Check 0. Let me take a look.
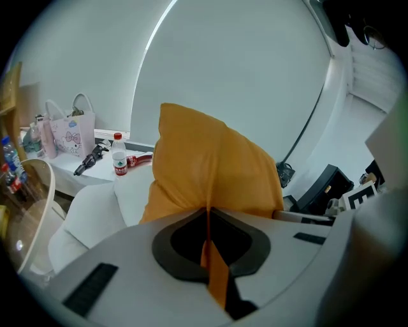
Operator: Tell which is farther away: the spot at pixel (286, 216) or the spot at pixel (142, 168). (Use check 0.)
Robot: The spot at pixel (142, 168)
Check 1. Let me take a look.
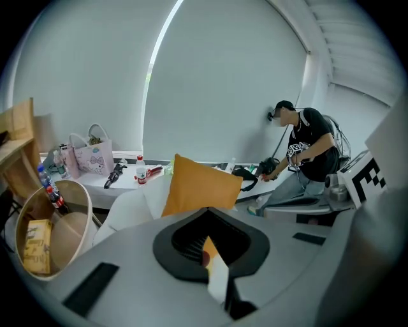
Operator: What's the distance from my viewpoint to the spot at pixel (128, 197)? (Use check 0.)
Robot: 274mm
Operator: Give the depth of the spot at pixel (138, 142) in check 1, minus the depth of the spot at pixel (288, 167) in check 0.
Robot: -400mm
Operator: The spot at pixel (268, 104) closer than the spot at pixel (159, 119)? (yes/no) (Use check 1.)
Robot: No
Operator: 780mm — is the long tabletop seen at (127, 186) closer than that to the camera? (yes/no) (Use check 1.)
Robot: Yes
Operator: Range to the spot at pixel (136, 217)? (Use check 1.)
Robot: 384mm
